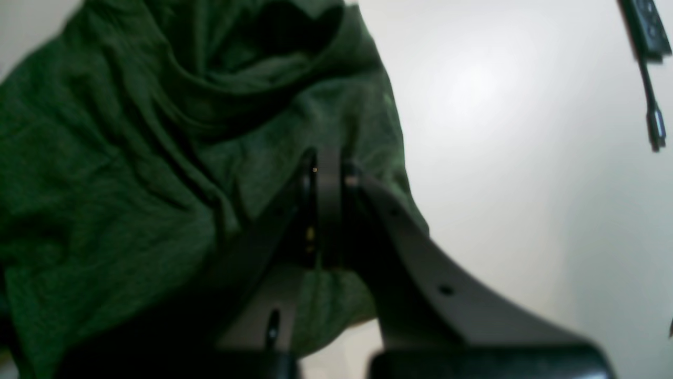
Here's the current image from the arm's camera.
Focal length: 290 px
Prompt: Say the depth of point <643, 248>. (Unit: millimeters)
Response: Approx. 235 mm

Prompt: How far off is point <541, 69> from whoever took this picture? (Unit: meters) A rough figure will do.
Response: Approx. 0.24 m

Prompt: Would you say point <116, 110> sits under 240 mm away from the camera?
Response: Yes

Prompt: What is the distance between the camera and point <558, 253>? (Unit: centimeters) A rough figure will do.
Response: Approx. 23 cm

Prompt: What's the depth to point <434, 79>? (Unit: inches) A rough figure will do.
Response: Approx. 9 in

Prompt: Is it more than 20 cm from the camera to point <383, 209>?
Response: No

